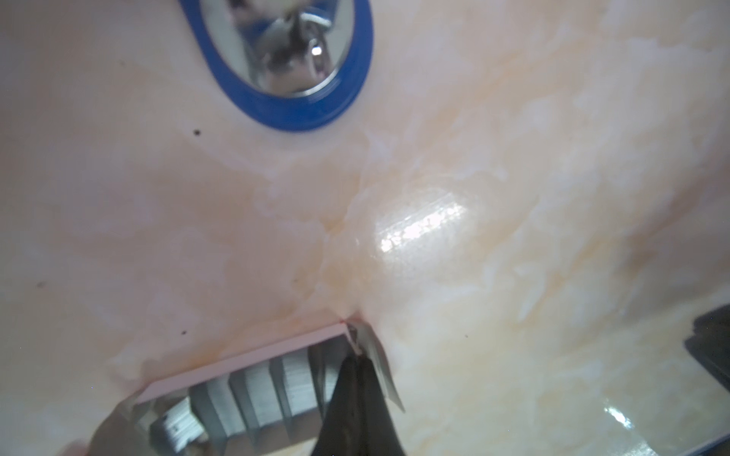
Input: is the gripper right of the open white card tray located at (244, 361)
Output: yes
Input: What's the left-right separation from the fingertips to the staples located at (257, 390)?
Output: 0.033 m to the left
